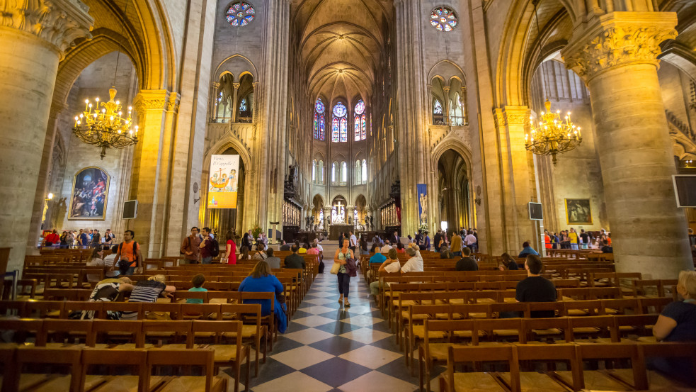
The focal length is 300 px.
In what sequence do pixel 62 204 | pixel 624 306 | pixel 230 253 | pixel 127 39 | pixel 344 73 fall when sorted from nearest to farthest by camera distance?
pixel 624 306, pixel 230 253, pixel 127 39, pixel 62 204, pixel 344 73

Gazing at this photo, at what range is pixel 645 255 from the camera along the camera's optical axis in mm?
4527

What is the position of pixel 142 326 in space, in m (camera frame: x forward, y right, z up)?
(1.99, -1.37, -0.87)

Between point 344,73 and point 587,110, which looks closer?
point 587,110

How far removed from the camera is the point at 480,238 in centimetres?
987

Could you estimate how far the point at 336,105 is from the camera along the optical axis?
140ft

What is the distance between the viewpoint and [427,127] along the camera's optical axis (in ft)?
61.5

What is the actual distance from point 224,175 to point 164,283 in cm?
913

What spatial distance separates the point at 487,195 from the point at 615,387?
8158 mm

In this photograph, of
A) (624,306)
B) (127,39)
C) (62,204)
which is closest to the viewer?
(624,306)

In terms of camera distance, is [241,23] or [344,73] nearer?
[241,23]

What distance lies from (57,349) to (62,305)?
1.57 meters

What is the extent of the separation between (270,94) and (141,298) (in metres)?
18.2

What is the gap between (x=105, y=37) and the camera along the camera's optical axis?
10.7 metres

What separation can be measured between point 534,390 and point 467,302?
156 centimetres

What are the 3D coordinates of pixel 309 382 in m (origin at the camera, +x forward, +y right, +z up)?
(2.69, -0.35, -1.68)

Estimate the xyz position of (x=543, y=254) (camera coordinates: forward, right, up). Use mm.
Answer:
(9008, 5898, -1752)

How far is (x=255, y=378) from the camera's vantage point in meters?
2.79

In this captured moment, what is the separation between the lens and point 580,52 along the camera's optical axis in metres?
5.36

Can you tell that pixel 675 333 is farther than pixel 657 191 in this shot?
No

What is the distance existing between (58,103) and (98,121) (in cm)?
426

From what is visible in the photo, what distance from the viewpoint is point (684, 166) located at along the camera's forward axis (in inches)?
618

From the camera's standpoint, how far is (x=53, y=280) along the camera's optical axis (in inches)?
207
